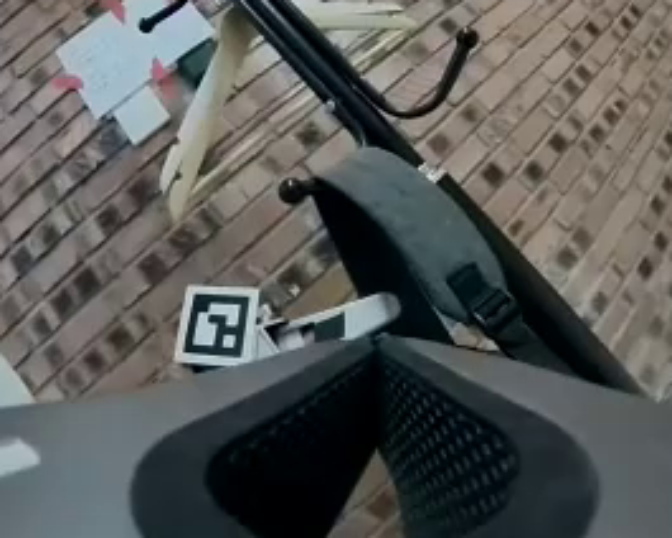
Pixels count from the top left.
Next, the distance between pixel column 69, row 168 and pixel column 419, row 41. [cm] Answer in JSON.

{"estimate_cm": 76.5}

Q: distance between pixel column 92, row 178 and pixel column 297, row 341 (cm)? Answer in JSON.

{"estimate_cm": 58.8}

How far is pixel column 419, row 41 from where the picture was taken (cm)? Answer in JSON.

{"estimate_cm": 69.8}

